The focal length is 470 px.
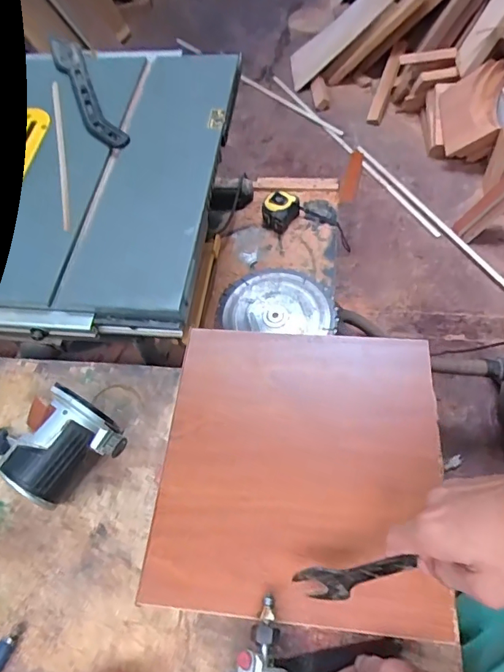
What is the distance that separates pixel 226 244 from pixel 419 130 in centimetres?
135.2

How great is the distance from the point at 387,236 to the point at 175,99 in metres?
1.133

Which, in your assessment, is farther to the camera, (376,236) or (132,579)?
(376,236)

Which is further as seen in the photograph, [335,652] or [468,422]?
[468,422]

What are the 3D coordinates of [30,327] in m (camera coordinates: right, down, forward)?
(-0.286, -0.011, 0.606)

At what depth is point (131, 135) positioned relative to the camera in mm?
760

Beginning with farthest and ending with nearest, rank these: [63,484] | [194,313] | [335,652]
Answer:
[194,313], [63,484], [335,652]

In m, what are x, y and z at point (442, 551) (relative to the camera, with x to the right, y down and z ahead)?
(0.118, 0.133, 0.290)

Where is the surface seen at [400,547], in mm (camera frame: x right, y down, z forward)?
(103, 147, 324)

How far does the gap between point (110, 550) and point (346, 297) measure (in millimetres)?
1268

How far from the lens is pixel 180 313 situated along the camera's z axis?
59.0 centimetres

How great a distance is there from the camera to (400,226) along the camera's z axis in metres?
1.716

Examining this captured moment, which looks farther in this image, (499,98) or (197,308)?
(499,98)

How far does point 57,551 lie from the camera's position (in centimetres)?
46.7

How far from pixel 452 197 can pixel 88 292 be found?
62.64 inches

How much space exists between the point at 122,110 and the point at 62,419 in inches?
22.43

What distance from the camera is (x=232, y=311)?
941mm

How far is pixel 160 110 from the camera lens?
0.778 metres

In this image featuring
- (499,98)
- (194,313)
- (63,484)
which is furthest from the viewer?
(499,98)

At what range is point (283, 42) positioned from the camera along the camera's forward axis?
7.945 ft

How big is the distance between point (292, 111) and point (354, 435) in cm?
194.6

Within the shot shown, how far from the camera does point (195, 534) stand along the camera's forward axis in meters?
0.449

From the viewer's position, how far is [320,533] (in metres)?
0.440
